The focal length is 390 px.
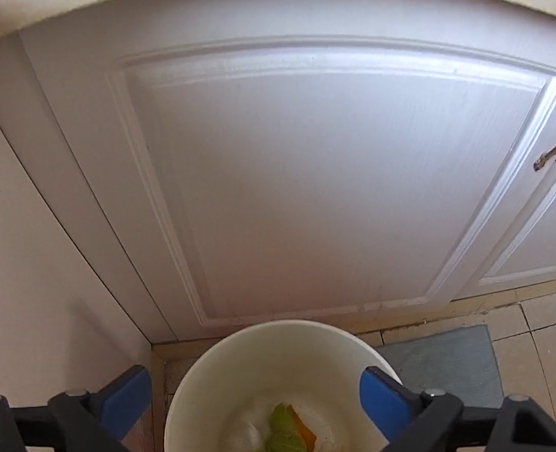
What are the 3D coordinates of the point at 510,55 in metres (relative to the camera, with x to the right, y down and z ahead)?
(0.225, -0.173, 0.301)

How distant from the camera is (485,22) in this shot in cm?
27.2

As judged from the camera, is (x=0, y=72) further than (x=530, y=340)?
No

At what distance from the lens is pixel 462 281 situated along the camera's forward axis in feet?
2.332

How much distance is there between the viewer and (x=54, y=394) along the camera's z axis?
0.330 meters

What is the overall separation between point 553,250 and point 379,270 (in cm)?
44.0

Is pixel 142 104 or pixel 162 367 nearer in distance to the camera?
pixel 142 104

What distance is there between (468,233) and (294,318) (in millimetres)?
366

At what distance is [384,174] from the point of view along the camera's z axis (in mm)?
433

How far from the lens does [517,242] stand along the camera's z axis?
2.031 feet

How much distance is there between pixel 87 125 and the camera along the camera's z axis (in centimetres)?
32.1

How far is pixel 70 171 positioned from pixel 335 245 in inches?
14.07

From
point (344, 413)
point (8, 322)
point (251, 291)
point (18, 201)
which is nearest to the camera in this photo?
point (8, 322)

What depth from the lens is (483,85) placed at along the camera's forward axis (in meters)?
0.333

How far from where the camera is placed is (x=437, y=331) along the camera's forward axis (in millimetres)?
877

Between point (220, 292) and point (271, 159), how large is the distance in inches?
11.62

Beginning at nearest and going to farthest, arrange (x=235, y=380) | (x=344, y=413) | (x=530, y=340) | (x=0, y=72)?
(x=0, y=72), (x=235, y=380), (x=344, y=413), (x=530, y=340)

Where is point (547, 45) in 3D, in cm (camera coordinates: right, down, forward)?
(26.7, -19.1, 28.6)

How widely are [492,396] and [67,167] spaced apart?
0.979m

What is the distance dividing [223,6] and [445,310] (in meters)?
0.813

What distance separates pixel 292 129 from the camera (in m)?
0.365

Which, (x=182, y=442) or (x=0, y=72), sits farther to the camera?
(x=182, y=442)

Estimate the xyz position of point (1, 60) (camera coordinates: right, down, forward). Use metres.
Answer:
(-0.222, -0.148, 0.239)
